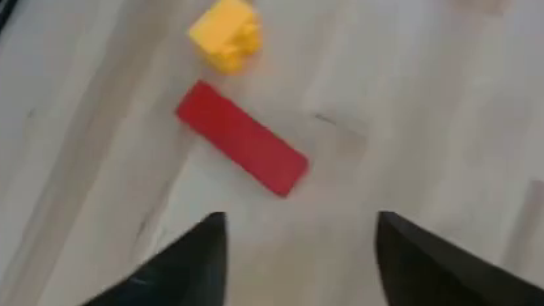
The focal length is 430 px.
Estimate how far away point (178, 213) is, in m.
0.237
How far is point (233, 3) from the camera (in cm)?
21.9
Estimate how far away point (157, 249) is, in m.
0.235
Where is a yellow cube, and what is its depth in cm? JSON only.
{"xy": [225, 30], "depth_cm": 21.7}
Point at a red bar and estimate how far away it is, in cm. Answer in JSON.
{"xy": [245, 137], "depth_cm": 22.9}
